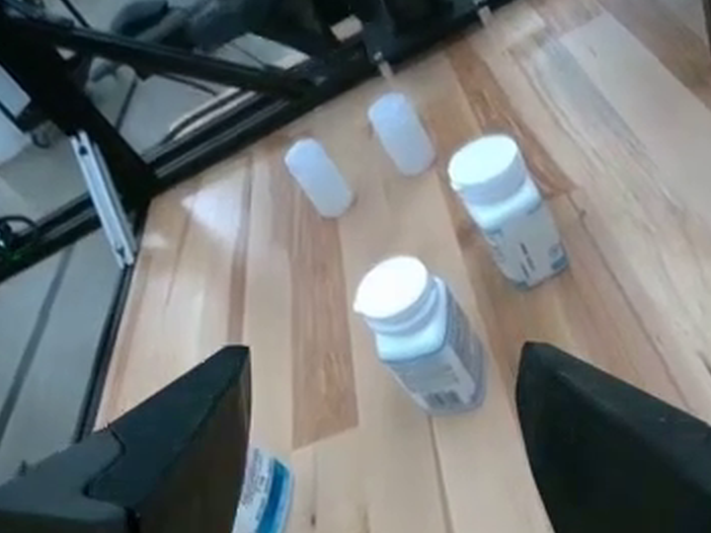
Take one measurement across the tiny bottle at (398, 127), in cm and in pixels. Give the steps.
Actual size ≈ 6.7 cm
Edge pixels: (383, 98), (422, 172)
Size in pixels = sqrt((422 - 383)^2 + (172 - 98)^2) = 84 px
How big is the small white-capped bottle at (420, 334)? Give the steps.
Actual size ≈ 9.3 cm
Edge pixels: (380, 265), (465, 410)
Size in pixels = sqrt((465 - 380)^2 + (410 - 265)^2) = 168 px
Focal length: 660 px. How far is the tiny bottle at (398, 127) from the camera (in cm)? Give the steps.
Depth = focal length * actual size / size in pixels = 660 * 6.7 / 84 = 52.6 cm
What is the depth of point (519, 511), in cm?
31.0
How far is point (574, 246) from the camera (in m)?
0.401
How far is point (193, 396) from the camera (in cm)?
8.4
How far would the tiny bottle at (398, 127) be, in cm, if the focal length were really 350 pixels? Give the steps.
Depth = focal length * actual size / size in pixels = 350 * 6.7 / 84 = 27.9 cm
